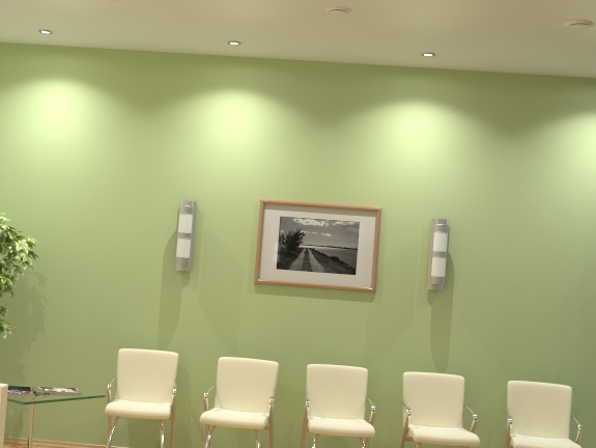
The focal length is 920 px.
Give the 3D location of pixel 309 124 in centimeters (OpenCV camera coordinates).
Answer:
(9, -82, 761)

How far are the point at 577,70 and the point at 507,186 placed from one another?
1.05 metres

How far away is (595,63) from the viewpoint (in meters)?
7.09

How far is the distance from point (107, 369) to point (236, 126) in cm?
229

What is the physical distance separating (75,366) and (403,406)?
8.90 ft

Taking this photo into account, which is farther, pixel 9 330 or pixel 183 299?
pixel 183 299

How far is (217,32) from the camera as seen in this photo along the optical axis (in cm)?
688

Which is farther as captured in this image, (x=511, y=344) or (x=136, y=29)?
(x=511, y=344)

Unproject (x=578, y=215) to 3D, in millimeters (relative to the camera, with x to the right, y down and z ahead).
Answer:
(2267, -70, 7537)

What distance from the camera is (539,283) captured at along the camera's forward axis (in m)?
7.52

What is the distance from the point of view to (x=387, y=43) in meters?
6.86

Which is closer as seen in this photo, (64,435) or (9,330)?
(9,330)

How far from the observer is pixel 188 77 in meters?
7.65

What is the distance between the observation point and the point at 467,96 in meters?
7.59

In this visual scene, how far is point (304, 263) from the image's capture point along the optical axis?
24.8 ft

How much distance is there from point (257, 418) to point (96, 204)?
2.27 meters

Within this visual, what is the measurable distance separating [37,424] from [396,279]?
10.5ft

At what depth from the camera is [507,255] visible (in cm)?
753

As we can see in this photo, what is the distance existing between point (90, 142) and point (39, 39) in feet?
3.05

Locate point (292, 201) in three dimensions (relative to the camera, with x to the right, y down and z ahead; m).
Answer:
(-0.04, -0.18, 7.57)

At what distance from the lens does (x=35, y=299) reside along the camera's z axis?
7.60 meters
